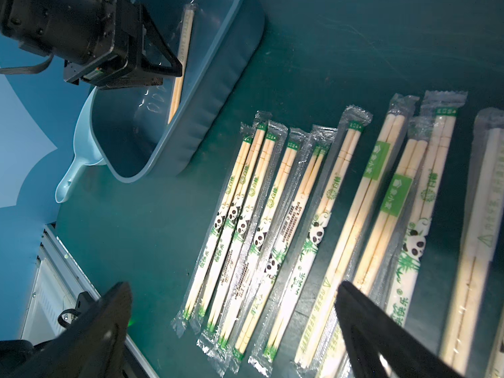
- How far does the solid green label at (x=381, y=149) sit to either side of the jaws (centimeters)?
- Looks like 11.5 centimeters to the right.
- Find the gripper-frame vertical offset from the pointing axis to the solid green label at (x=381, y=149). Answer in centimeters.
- The gripper should go 2.7 centimeters up.
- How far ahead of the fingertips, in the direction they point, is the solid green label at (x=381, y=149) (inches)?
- The solid green label at (x=381, y=149): 3.9 inches.
